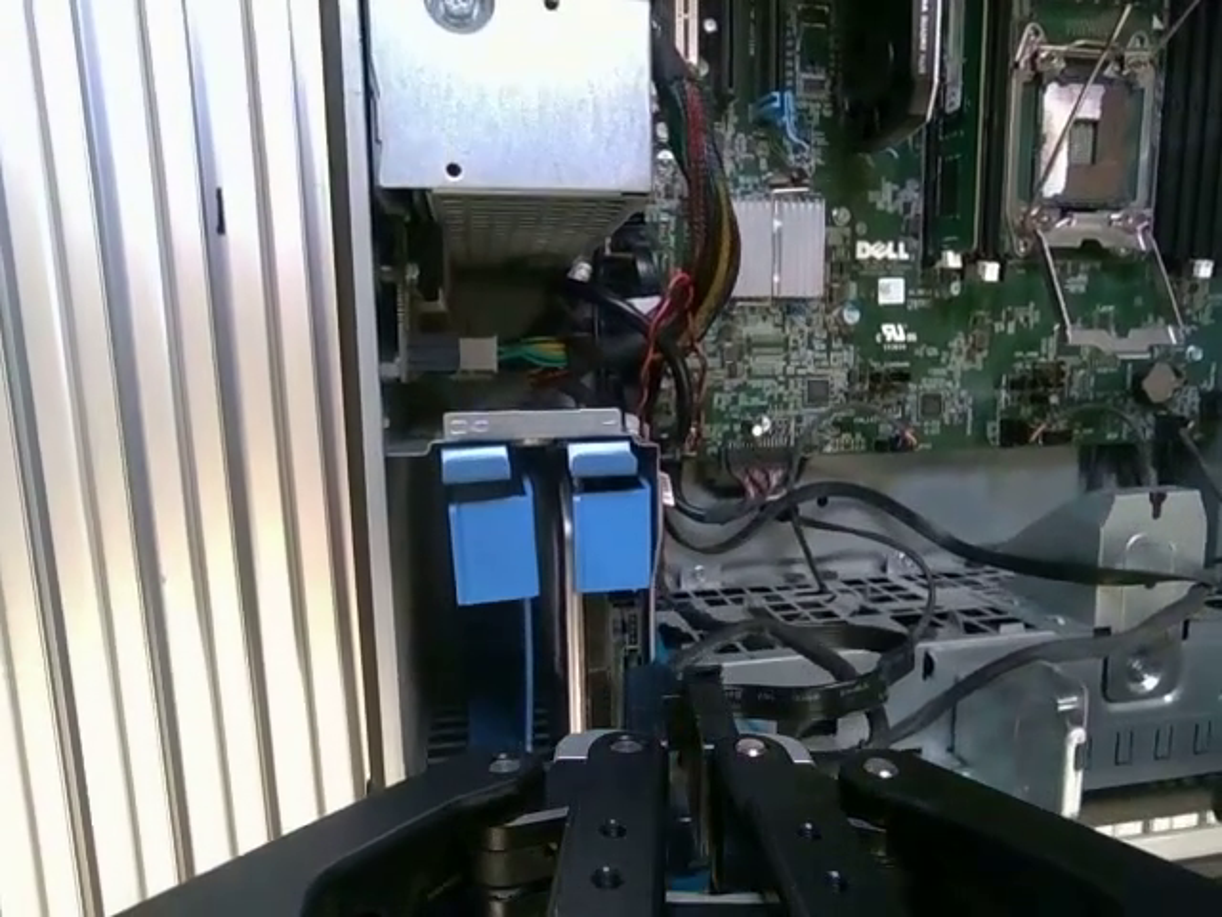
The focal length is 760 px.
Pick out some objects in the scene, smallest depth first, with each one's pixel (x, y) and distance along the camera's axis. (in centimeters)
- silver heatsink: [526, 127]; 16.8 cm
- black cable: [613, 308]; 25.5 cm
- black RAM slot: [718, 52]; 31.2 cm
- black RAM slot: [768, 41]; 31.7 cm
- black RAM slot: [999, 52]; 33.3 cm
- black RAM slot: [932, 199]; 33.6 cm
- green motherboard: [949, 298]; 35.1 cm
- metal CPU socket: [1093, 153]; 35.2 cm

